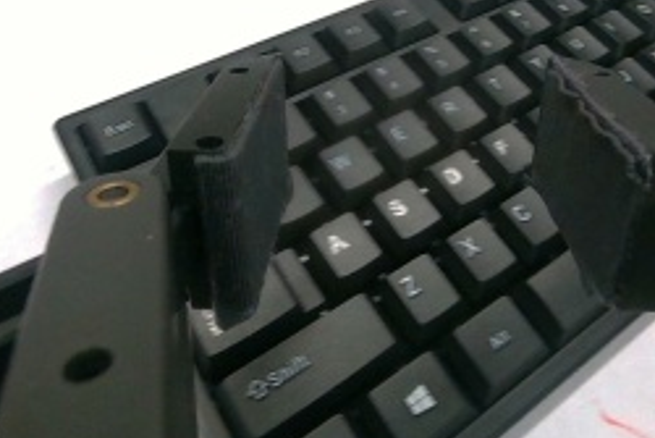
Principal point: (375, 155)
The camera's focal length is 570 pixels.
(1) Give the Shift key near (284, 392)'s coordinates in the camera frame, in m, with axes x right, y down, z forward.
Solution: [-0.019, 0.049, 0.119]
